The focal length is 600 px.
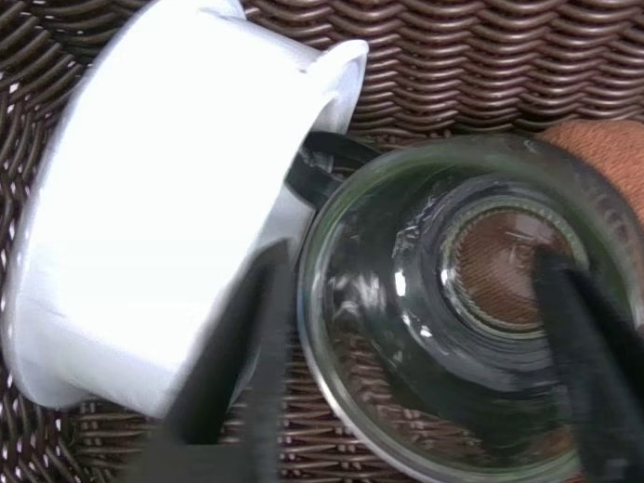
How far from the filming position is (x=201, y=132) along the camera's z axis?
11.7 cm

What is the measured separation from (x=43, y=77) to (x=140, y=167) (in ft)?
0.306

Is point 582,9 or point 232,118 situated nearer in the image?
point 232,118

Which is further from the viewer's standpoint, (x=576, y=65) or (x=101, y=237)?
(x=576, y=65)

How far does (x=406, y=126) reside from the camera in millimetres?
219

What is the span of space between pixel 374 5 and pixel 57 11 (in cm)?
8.5

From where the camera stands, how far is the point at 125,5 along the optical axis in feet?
0.549

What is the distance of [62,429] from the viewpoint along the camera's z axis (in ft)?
0.652

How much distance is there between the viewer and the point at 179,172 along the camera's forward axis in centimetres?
11.5

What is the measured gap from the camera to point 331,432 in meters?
0.204

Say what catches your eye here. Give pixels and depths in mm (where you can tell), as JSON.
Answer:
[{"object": "white tub", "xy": [162, 222], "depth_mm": 115}, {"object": "glass jar", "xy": [477, 316]}]

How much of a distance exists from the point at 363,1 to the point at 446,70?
4.1 cm

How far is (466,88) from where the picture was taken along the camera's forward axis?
0.641 feet

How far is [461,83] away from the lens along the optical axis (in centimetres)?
19.4

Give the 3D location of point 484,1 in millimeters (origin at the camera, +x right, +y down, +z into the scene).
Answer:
(43, -63, 158)

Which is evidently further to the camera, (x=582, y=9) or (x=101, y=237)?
(x=582, y=9)

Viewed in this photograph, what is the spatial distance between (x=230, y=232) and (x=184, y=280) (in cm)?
1.3

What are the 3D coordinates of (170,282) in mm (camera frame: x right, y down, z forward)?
(-28, 8, 115)
